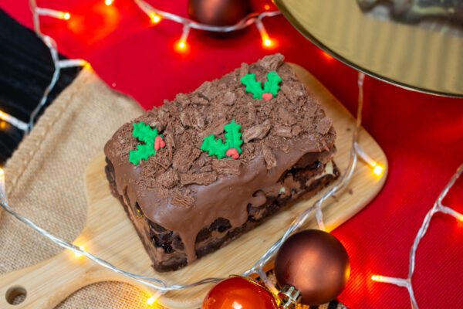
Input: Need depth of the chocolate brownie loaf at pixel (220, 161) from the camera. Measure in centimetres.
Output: The chocolate brownie loaf at pixel (220, 161) sits about 60.8 cm away.
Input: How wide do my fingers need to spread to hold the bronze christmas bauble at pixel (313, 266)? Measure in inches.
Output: Best guess: 2.2 in.
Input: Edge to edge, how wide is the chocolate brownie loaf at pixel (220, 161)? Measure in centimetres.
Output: That'd be about 11.5 cm.
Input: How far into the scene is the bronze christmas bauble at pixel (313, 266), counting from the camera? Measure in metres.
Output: Depth: 0.594 m.
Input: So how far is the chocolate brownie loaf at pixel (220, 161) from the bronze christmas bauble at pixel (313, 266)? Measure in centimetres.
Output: They're about 10.3 cm apart.
